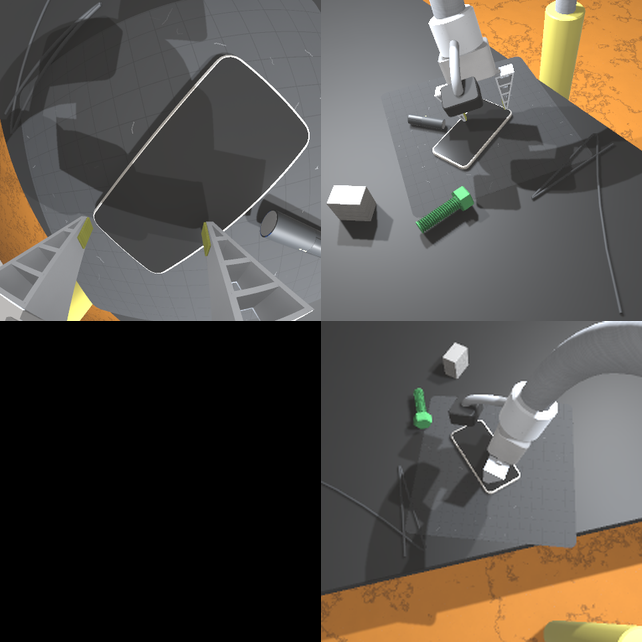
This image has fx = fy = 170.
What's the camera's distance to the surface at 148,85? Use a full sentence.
The scene depth at the surface at 148,85 is 4.0 inches.

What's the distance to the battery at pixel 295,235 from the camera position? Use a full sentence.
In camera coordinates, the battery at pixel 295,235 has a depth of 2.9 inches.

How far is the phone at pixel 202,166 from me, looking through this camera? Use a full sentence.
The phone at pixel 202,166 has a depth from the camera of 3.6 inches.

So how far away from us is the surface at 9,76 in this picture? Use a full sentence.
In camera coordinates, the surface at 9,76 has a depth of 5.6 inches.

